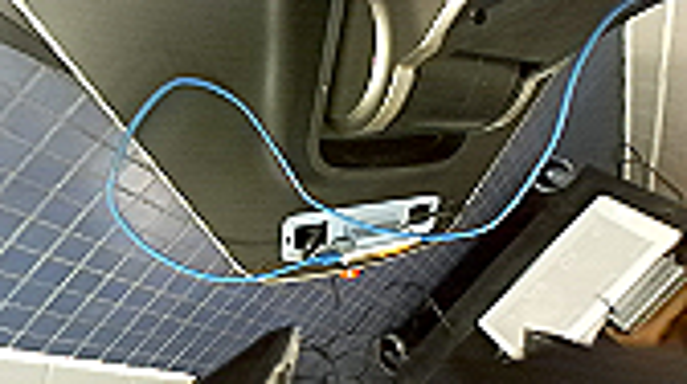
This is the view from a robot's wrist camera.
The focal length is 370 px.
- Give the depth of the spot at pixel <30, 173> relative to the camera. Measure in cm. Use a full sentence.
- The spot at pixel <30, 173> has a depth from the camera of 52.4 cm.
- Give the depth of the spot at pixel <30, 169> relative to the camera. Measure in cm. Use a full sentence.
- The spot at pixel <30, 169> has a depth from the camera of 52.2 cm.
- Give the depth of the spot at pixel <435, 332> relative to the camera. Measure in cm. Use a full sentence.
- The spot at pixel <435, 332> has a depth from the camera of 117.9 cm.
- Give the depth of the spot at pixel <300, 83> relative to the camera. Measure in cm. Use a full sentence.
- The spot at pixel <300, 83> has a depth from the camera of 29.9 cm.
- Give the depth of the spot at pixel <181, 116> relative to the camera. Measure in cm. Use a full sentence.
- The spot at pixel <181, 116> has a depth from the camera of 27.6 cm.
- Give the depth of the spot at pixel <525, 288> relative to the camera. Measure in cm. Use a full sentence.
- The spot at pixel <525, 288> has a depth from the camera of 108.9 cm.
- If I'm looking through this camera, how far away is the spot at pixel <71, 120>, in cm? Use a full sentence.
- The camera's distance to the spot at pixel <71, 120> comes out to 51.8 cm.
- How much is the distance from the spot at pixel <71, 120> to the spot at pixel <30, 173>, in cm? Use a full sentence.
- The straight-line distance between the spot at pixel <71, 120> and the spot at pixel <30, 173> is 9.8 cm.
